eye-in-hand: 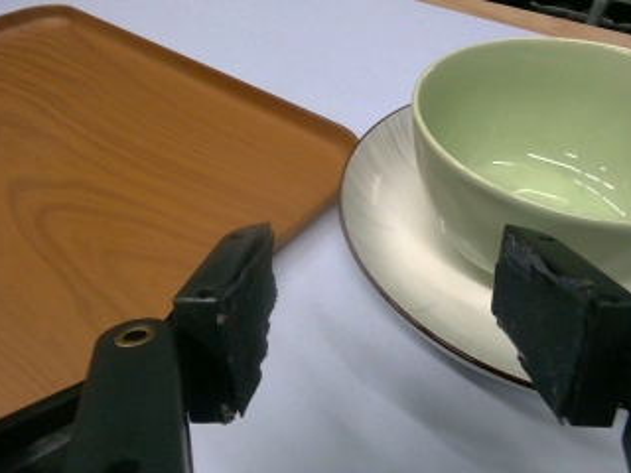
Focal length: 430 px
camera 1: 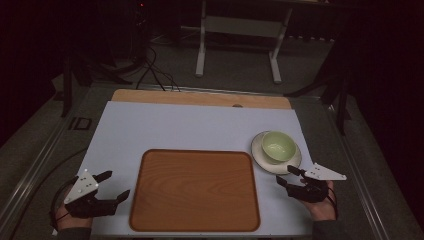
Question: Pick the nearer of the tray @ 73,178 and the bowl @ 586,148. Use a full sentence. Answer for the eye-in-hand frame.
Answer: Depth-wise, of the tray @ 73,178 and the bowl @ 586,148, the nearer is the bowl.

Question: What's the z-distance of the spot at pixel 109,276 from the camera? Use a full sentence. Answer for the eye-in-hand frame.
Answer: The spot at pixel 109,276 sits 19.9 centimeters from the camera.

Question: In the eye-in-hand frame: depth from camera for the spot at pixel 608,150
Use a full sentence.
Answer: The distance from the camera to the spot at pixel 608,150 is 19.1 centimeters.

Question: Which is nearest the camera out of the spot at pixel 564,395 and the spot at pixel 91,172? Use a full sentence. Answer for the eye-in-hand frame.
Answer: Comparing the spot at pixel 564,395 and the spot at pixel 91,172, the smaller distance from the camera belongs to the spot at pixel 564,395.

